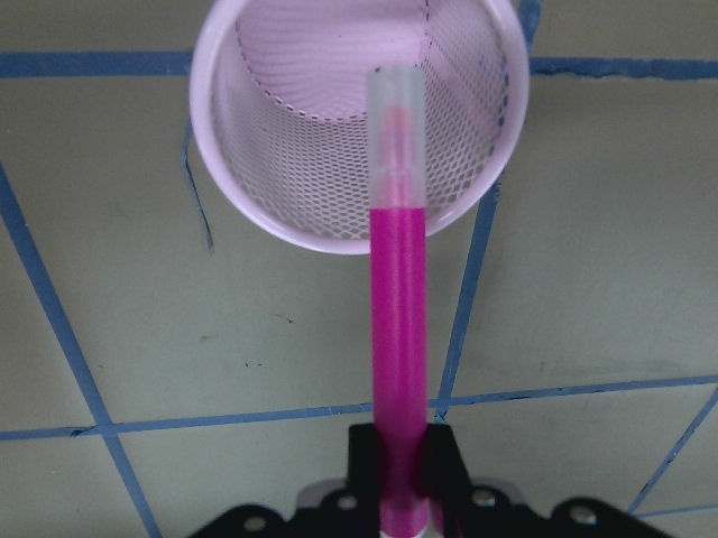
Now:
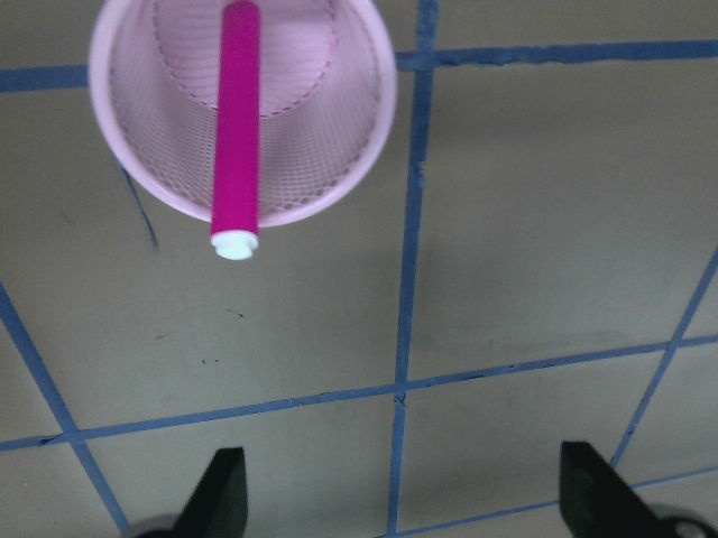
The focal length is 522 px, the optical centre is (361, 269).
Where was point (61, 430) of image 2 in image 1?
[94, 423]
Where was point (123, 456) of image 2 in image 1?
[155, 452]
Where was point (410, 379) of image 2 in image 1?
[454, 395]
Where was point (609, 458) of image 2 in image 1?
[643, 485]
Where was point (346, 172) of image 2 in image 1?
[449, 196]
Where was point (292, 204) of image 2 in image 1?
moved
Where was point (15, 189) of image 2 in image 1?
[71, 179]
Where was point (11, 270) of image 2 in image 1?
[60, 261]
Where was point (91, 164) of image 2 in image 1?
[153, 157]
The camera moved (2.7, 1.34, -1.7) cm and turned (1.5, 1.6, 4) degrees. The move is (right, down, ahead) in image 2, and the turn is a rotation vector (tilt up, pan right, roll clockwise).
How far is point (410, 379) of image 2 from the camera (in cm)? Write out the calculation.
Match in image 1: (454, 395)
Lens distortion: small
Without the rotation = (454, 395) rotated by (-1.5, -1.6, -4) degrees = (449, 403)
Parallax in x = 449 - 410 = 39 px
Pixels from centre = 449 - 361 = 88 px
Depth = (focal length * move right - pixels from centre * move ahead) / parallax = (522 * 2.7 - 88 * (-1.7)) / 39 = (1409.4 - (-149.6)) / 39 = 1559 / 39 = 40.0 cm
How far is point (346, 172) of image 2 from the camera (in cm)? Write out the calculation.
Match in image 1: (449, 196)
Lens distortion: small
Without the rotation = (449, 196) rotated by (-1.5, -1.6, -4) degrees = (429, 205)
Parallax in x = 429 - 346 = 83 px
Pixels from centre = 429 - 361 = 68 px
Depth = (focal length * move right - pixels from centre * move ahead) / parallax = (522 * 2.7 - 68 * (-1.7)) / 83 = (1409.4 - (-115.6)) / 83 = 1525 / 83 = 18.4 cm
